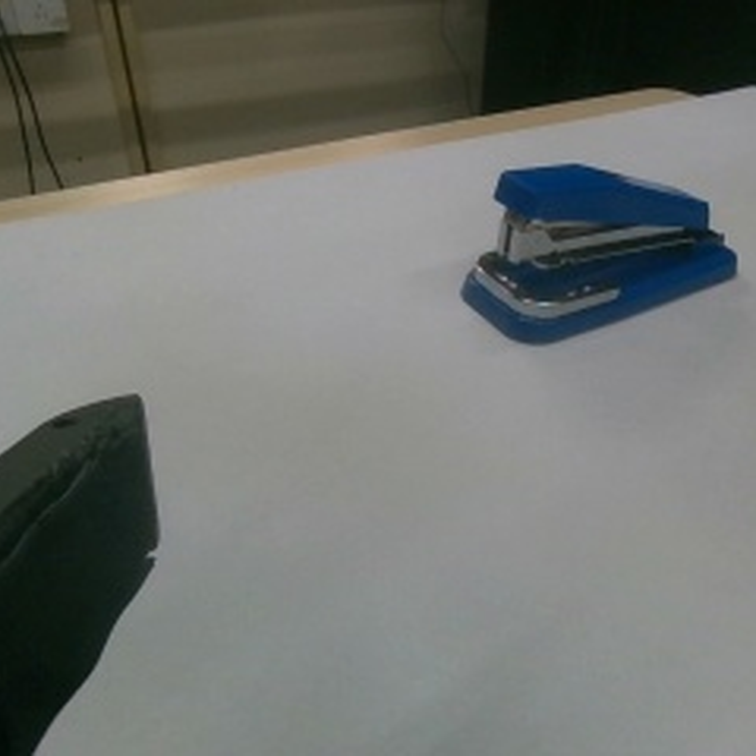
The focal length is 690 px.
Query: Quick one: is the stapler at [612, 247] under 4.2 inches wide? Reply YES or NO.
Result: YES
Query: Need to know how long the stapler at [612, 247] is before moving on. (Unit: inches)
Result: About 4.5 inches
Query: What distance is the stapler at [612, 247] from the camera at (inches)?
Result: About 11.8 inches
